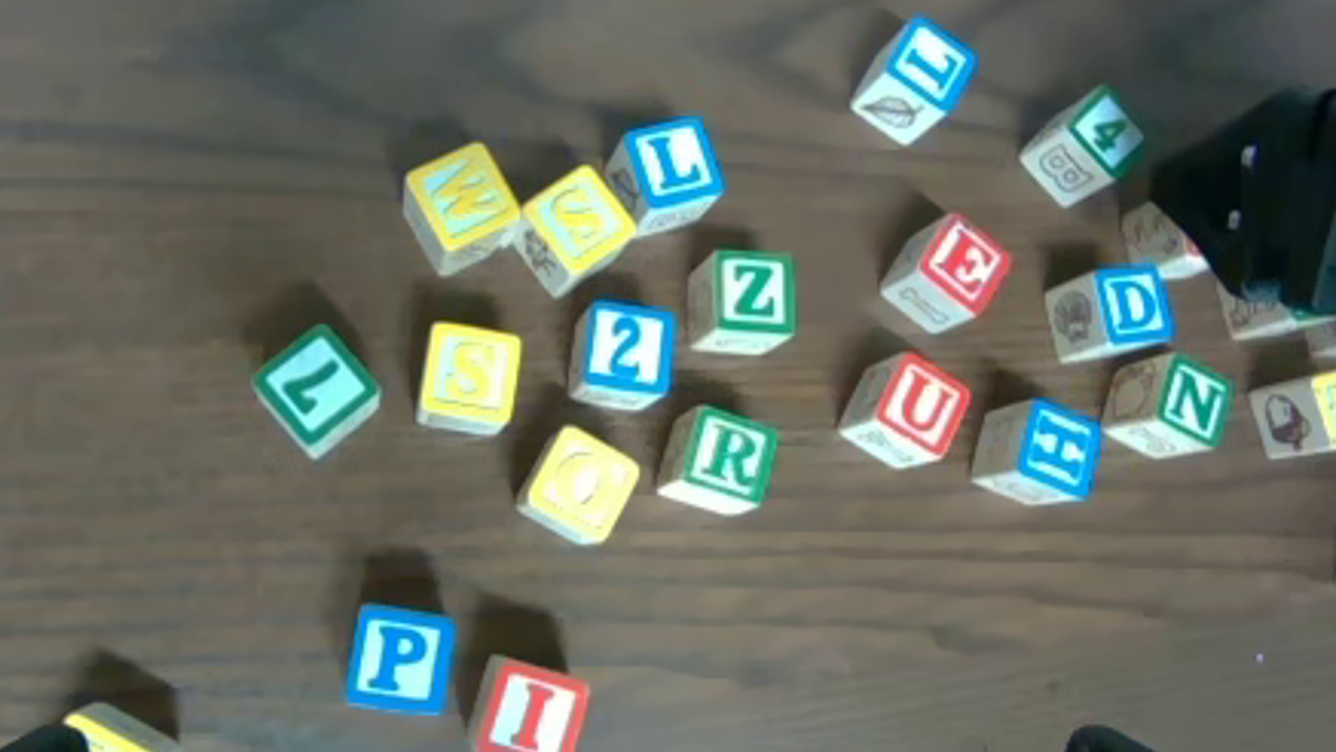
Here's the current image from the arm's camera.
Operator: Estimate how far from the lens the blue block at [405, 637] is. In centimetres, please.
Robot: 31.1 centimetres
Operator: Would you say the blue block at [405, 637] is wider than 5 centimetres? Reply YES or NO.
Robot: NO
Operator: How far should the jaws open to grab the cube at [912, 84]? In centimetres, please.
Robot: 3.5 centimetres
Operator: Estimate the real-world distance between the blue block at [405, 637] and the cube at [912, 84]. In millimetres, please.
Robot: 278 millimetres
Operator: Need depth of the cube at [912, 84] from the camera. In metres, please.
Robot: 0.379 metres
